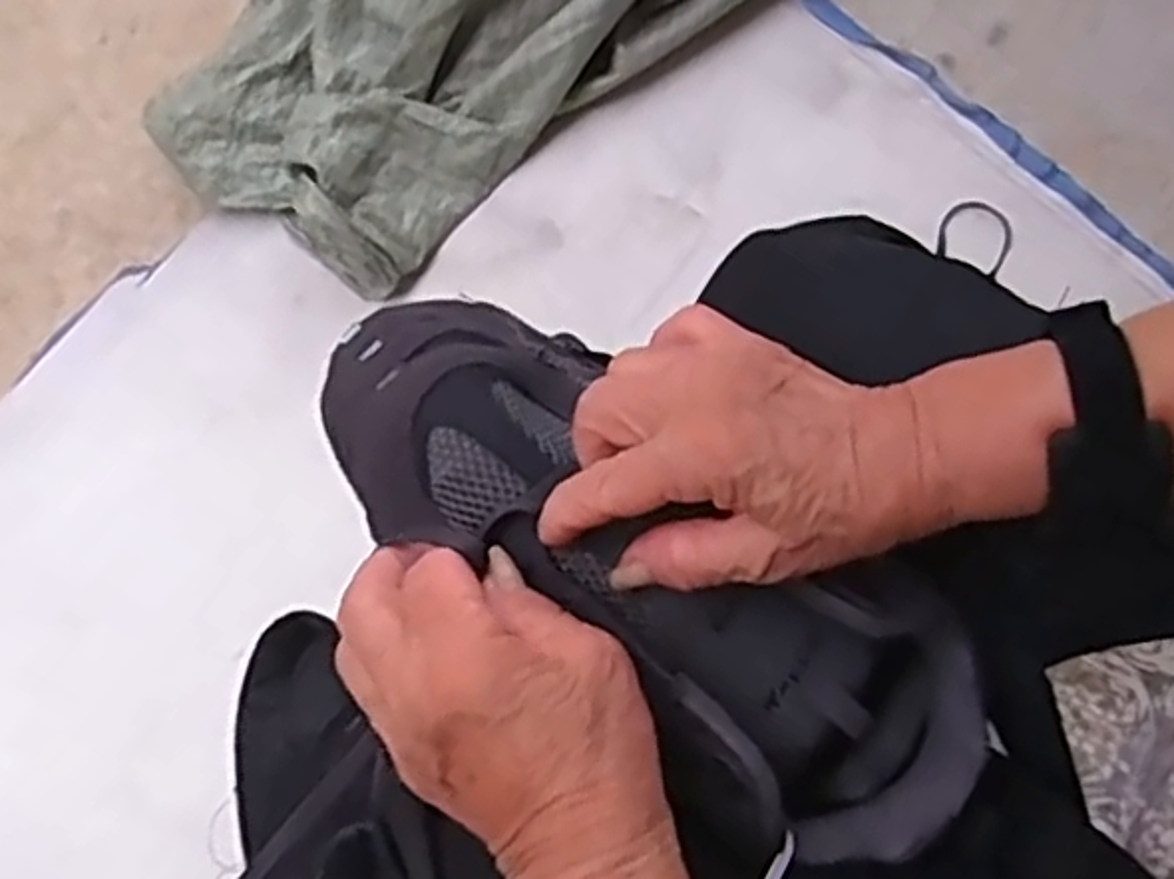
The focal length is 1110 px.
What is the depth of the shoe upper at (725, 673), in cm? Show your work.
Edges: (351, 330), (955, 823)
True size ≈ 28.6 cm
Apparent size = √((955 - 351)² + (823 - 330)²) = 780 px
Depth = focal length · true size / apparent size = 1110 · 28.6 / 780 = 40.7 cm
